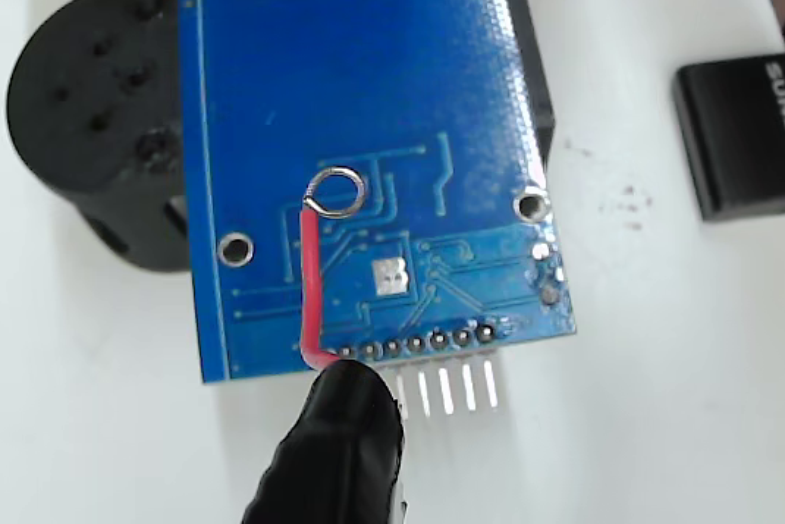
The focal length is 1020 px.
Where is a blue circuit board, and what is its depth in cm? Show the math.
Position in the image: (367, 57)
Edge pixels: (185, 167), (531, 115)
Apparent size = sqrt((531 - 185)^2 + (167 - 115)^2) = 350 px
Physical size ≈ 8.8 cm
Distance = focal length * physical size / apparent size = 1020 * 8.8 / 350 = 25.6 cm
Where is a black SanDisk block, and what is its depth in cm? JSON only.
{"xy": [782, 128], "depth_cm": 31.6}
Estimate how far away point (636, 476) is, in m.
0.285
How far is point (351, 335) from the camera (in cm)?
23.0
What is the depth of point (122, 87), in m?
0.260
